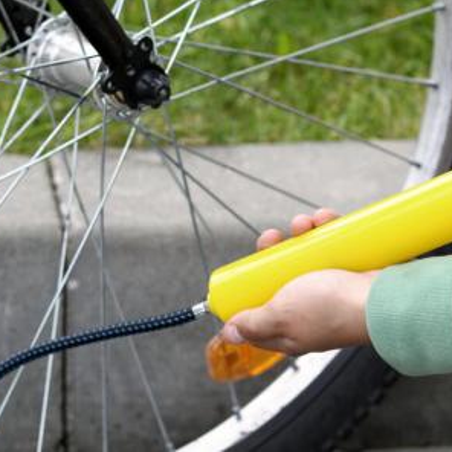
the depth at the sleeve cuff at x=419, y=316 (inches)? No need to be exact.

approximately 53 inches

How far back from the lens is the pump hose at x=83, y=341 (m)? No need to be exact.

approximately 1.50 meters

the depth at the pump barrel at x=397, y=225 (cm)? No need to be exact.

approximately 140 centimeters

